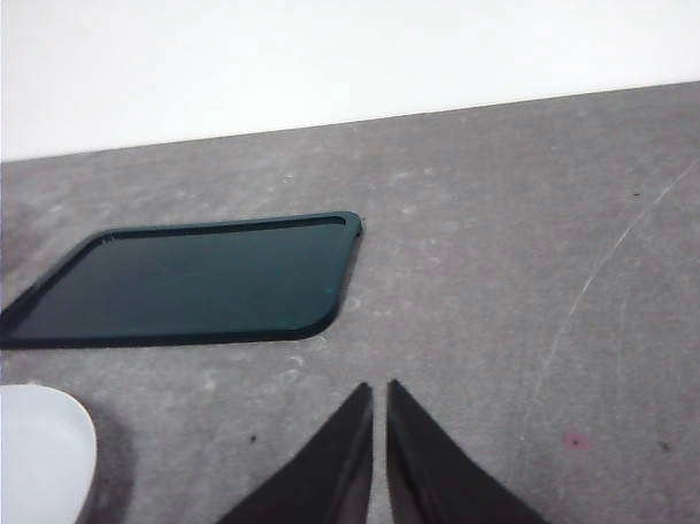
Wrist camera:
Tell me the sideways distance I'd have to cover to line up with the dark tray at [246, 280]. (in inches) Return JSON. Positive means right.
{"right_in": -3.9}
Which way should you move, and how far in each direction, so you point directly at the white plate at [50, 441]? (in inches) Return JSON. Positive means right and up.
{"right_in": -7.1, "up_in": -4.6}
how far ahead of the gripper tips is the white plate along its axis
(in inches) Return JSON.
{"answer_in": 5.1}
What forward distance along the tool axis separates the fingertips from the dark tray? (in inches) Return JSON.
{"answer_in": 10.2}
